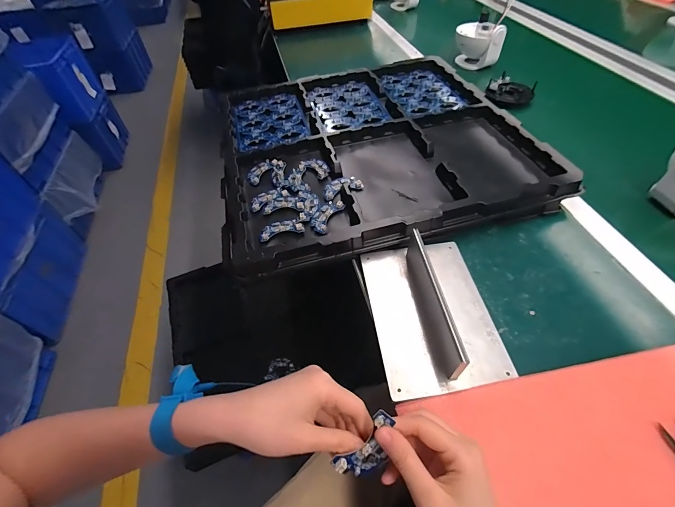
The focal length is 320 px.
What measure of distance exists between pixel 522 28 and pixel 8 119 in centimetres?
179.6

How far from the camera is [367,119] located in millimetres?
642

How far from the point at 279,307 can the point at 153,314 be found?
776mm

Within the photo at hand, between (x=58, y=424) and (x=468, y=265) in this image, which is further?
(x=468, y=265)

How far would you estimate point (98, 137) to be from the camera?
161.7cm

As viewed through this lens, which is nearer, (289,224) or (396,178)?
(289,224)

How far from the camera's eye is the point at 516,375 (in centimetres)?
34.1

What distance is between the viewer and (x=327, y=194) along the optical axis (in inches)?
19.90

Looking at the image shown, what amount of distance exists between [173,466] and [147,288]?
64.1 centimetres

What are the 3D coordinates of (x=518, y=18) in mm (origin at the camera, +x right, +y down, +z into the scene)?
(580, -753, 1021)

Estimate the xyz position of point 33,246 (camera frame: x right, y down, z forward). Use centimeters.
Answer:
(-108.9, -2.4, 114.0)

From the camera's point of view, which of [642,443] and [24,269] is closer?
[642,443]

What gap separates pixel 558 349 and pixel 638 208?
1.138 ft

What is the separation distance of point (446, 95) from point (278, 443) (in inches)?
27.85

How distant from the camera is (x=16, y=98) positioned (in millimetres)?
1216

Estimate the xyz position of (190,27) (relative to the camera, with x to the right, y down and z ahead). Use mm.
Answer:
(-731, -1124, 1583)

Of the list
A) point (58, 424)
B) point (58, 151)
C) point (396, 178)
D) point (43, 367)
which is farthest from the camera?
point (58, 151)

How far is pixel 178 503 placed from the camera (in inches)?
34.17

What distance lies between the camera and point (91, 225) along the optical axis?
1.460 meters

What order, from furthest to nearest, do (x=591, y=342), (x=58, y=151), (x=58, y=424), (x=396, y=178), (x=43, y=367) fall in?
(x=58, y=151) → (x=43, y=367) → (x=396, y=178) → (x=591, y=342) → (x=58, y=424)

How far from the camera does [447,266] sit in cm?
43.6

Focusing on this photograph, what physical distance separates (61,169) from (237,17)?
1005 millimetres

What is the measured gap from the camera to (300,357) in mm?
735
